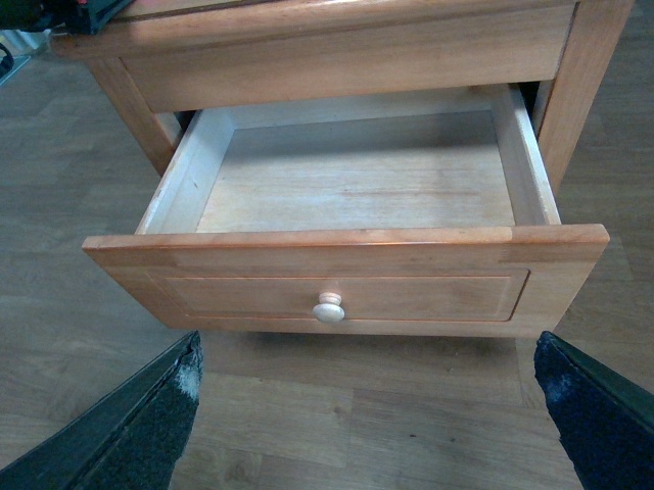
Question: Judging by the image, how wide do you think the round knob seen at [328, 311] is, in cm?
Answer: 2.1 cm.

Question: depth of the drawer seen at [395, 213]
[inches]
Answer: 16.4 in.

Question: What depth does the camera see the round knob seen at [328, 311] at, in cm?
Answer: 31.6 cm.

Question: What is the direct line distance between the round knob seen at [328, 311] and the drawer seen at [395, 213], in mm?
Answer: 149 mm.

